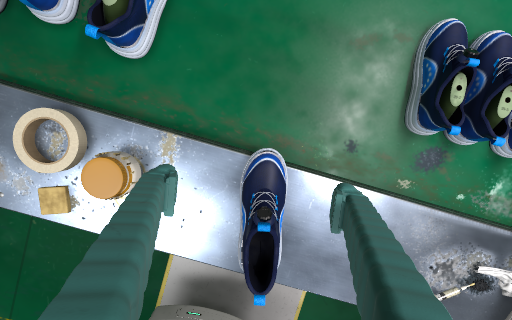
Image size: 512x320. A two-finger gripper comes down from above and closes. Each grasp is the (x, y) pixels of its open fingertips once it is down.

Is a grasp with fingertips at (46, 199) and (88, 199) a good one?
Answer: No

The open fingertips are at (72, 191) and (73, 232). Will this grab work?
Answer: No

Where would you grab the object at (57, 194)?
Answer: [[35, 200], [76, 198]]

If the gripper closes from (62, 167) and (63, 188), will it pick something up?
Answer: No

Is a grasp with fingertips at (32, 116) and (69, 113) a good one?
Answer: No

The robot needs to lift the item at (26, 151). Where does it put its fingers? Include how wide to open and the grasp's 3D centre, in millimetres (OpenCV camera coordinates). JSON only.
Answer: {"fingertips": [[54, 154], [57, 177]], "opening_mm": 42, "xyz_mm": [-358, 11, 510]}

